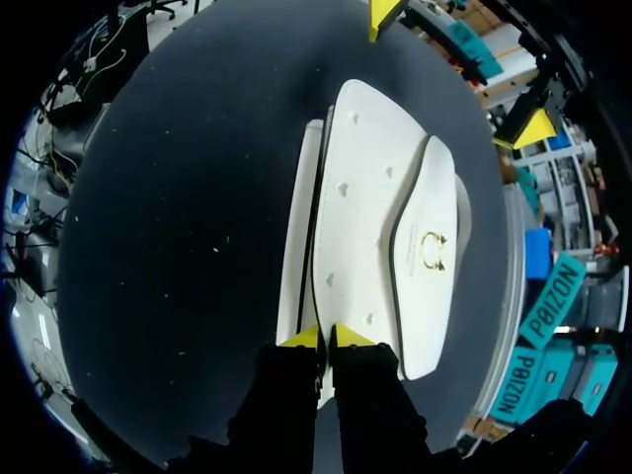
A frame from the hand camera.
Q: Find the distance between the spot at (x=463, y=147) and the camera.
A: 10.8 inches
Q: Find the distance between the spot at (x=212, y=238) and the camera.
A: 4.6 inches
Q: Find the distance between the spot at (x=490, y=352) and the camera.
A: 12.4 inches
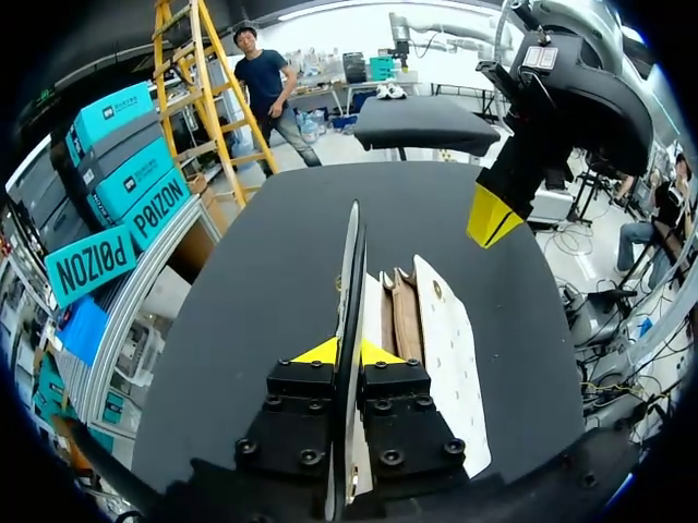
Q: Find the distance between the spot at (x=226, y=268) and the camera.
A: 17.1 inches
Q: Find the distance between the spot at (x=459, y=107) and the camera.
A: 48.9 inches
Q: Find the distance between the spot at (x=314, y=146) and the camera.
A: 136.5 inches
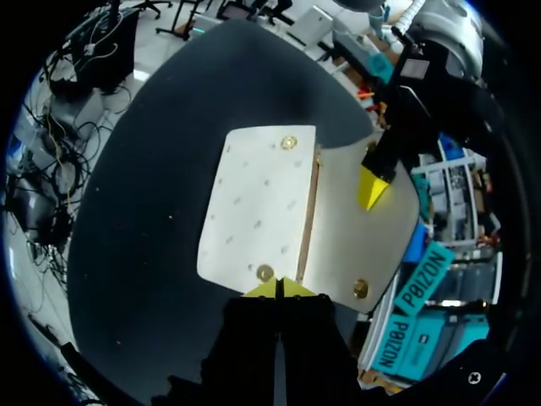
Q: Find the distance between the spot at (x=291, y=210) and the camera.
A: 7.3 inches
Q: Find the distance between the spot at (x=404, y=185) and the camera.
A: 5.1 inches
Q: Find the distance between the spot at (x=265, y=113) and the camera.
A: 12.5 inches
